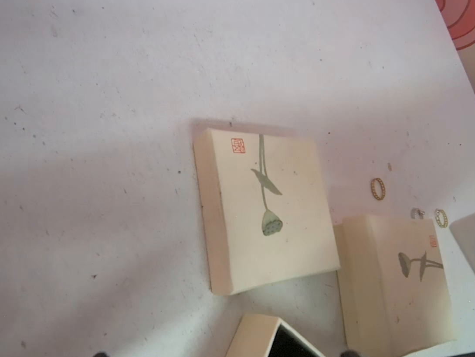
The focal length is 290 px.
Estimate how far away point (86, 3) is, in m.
0.169
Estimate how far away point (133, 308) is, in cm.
14.6
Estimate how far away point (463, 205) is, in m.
0.358
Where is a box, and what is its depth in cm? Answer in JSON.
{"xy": [271, 242], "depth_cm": 17.1}
